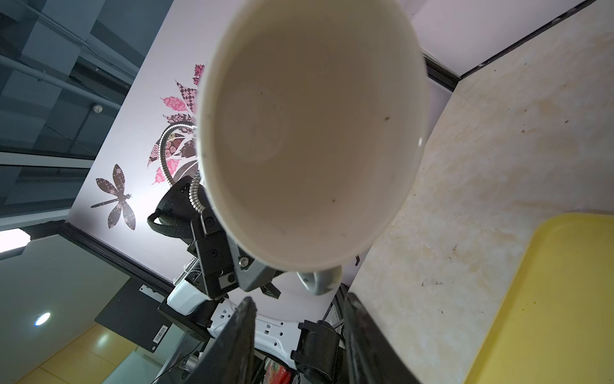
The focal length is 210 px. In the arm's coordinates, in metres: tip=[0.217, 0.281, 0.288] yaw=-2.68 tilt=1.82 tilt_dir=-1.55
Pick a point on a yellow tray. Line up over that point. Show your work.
Yellow tray: pixel (548, 341)
Where the gripper would land: below the picture
Error right in the picture ≈ 0.052 m
Error up in the picture ≈ 0.132 m
Picture right, in the arm's axes = (cos(yaw), sin(yaw)) = (cos(-2.68), sin(-2.68)) = (-0.895, -0.445)
Picture up, in the arm's axes = (-sin(yaw), cos(yaw)) = (0.445, -0.895)
Move = error right * picture right + error up * picture up = 0.052 * (-0.895, -0.445) + 0.132 * (0.445, -0.895) = (0.012, -0.141) m
New position = tip + move = (0.217, 0.281) + (0.012, -0.141) = (0.229, 0.140) m
Distance to move = sqrt(0.012^2 + (-0.141)^2) = 0.142 m
Already lined up (within 0.02 m)? 0.142 >= 0.02, so no
